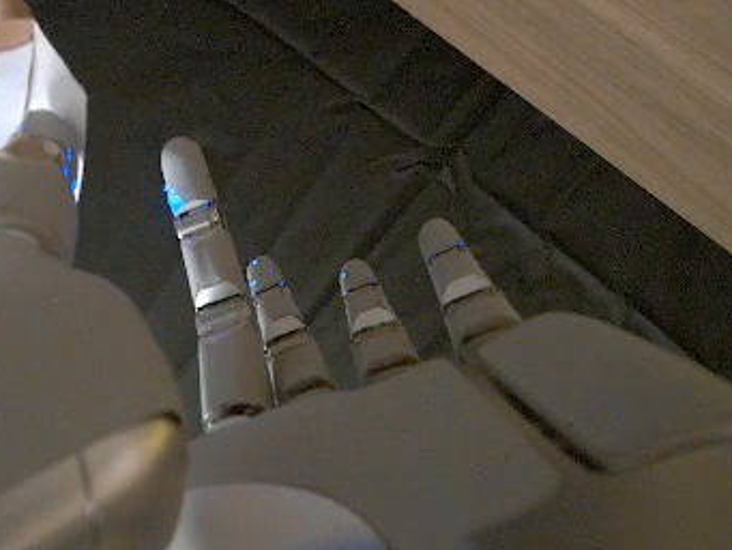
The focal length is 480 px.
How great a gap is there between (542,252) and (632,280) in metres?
0.077

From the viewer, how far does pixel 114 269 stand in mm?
566

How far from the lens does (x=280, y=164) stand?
555 mm

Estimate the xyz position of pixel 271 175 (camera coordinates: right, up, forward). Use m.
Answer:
(-0.114, 0.108, 0.555)

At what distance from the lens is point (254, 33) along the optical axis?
563 mm

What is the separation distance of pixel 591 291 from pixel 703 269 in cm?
8.7

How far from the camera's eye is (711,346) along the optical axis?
525 millimetres

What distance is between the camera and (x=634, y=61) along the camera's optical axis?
35.4 centimetres

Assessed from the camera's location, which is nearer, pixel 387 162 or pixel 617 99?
pixel 617 99

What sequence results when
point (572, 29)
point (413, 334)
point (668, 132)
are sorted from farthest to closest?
point (413, 334), point (668, 132), point (572, 29)

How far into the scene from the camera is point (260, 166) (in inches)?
21.93

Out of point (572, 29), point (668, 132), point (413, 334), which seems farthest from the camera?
point (413, 334)

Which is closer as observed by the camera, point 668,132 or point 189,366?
point 668,132

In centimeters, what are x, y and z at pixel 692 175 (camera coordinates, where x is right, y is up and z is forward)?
(22.3, 6.6, 42.2)

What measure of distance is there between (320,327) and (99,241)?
313 mm

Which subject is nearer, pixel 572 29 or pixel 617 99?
pixel 572 29

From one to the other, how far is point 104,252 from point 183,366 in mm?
179

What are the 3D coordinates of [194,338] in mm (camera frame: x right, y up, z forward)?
(-211, -72, 555)

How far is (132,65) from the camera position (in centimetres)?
57.2

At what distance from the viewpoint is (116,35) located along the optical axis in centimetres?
57.4

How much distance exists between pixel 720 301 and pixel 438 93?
0.305 meters

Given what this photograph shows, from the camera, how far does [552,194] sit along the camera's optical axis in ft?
1.759

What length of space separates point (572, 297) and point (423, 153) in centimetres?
19.3
